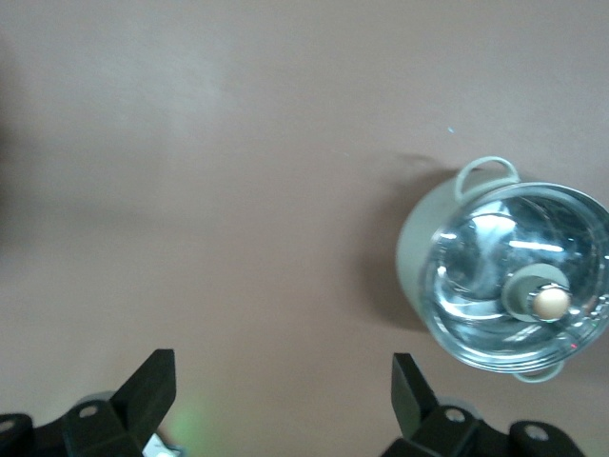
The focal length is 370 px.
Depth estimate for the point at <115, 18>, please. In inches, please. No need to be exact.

20 in

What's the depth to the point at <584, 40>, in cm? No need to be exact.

49 cm

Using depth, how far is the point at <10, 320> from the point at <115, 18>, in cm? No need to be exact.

52 cm

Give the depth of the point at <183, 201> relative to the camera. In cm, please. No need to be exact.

56 cm

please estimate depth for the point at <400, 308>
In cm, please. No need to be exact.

59 cm

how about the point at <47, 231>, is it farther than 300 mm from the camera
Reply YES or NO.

YES

